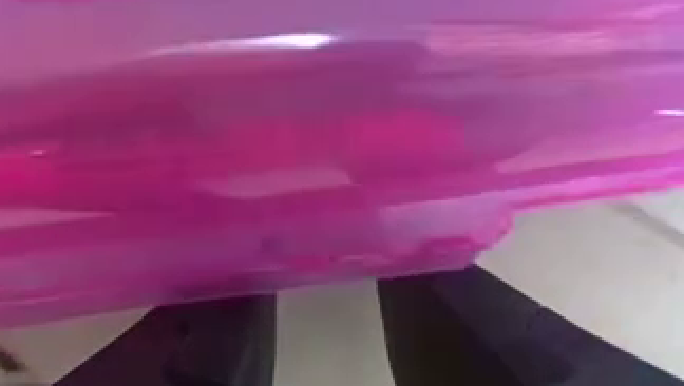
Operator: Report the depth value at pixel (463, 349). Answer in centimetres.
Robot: About 7.6 centimetres.
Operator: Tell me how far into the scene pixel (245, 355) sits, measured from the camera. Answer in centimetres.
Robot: Somewhere near 6.9 centimetres.
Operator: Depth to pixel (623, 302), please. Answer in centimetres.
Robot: It's about 12.6 centimetres away.
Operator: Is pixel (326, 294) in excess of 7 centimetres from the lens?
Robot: yes
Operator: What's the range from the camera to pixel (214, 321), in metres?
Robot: Its depth is about 0.072 metres.
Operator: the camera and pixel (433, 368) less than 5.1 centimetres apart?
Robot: no
